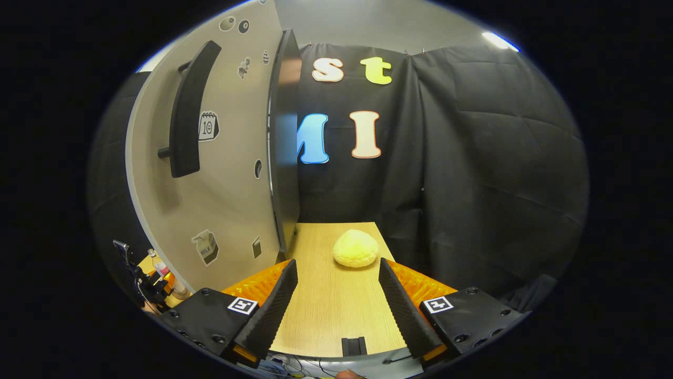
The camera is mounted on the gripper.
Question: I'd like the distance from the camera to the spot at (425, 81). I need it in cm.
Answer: About 61.2 cm from the camera.

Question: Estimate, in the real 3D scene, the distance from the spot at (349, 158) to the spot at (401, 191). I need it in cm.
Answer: I get 31.9 cm.

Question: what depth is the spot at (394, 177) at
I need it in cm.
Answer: I'd say 79.6 cm.

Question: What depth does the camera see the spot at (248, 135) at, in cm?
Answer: Roughly 24.4 cm.

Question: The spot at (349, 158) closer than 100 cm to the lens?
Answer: yes

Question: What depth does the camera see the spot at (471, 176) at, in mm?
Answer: Its depth is about 545 mm.

